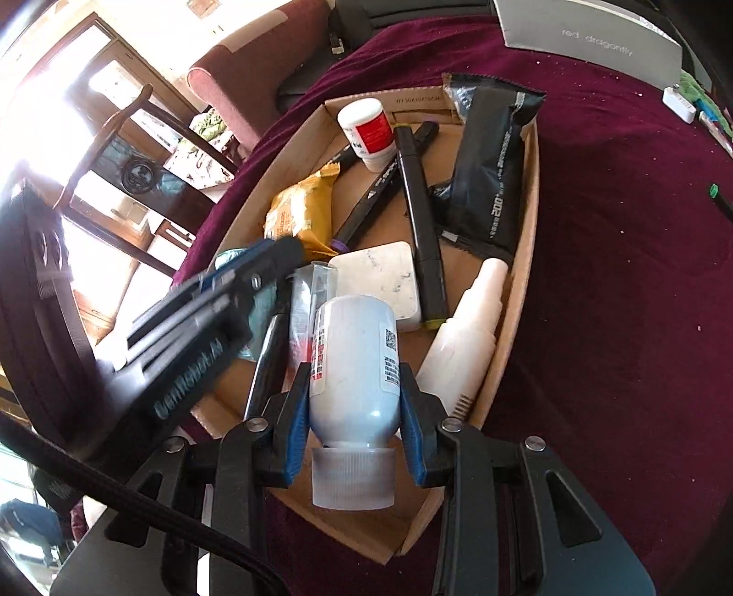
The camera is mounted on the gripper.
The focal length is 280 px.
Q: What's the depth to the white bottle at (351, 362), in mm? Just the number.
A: 93
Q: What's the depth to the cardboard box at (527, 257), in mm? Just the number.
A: 106
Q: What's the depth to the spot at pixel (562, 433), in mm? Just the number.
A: 100
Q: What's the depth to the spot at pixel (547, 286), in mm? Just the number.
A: 130
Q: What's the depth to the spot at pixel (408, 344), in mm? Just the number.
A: 148
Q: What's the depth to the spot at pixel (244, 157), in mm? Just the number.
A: 1267
